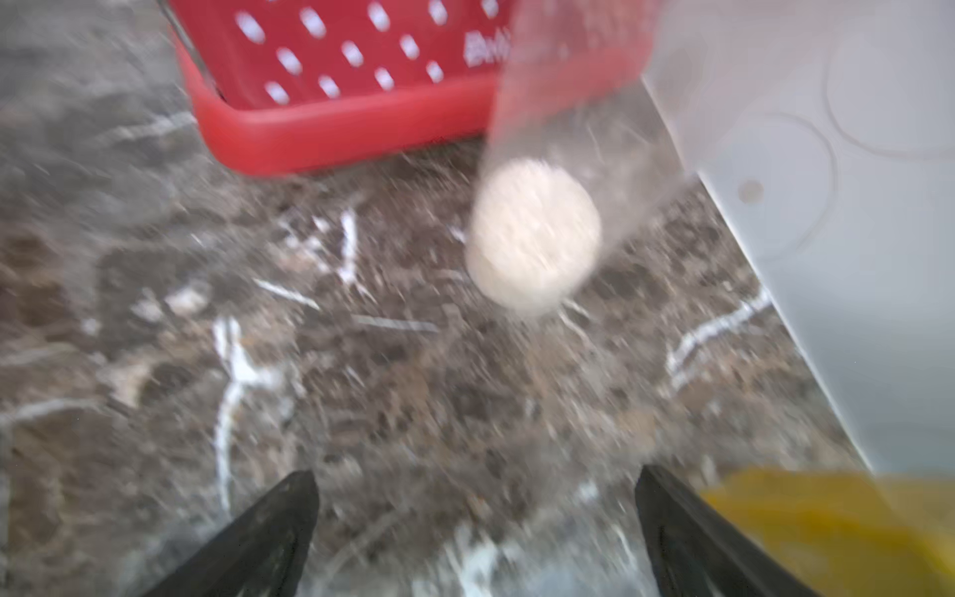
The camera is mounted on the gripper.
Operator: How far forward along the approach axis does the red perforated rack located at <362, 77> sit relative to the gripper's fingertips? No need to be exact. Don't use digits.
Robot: Ten centimetres.
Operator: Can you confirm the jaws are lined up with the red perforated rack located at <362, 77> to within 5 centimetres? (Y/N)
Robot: N.
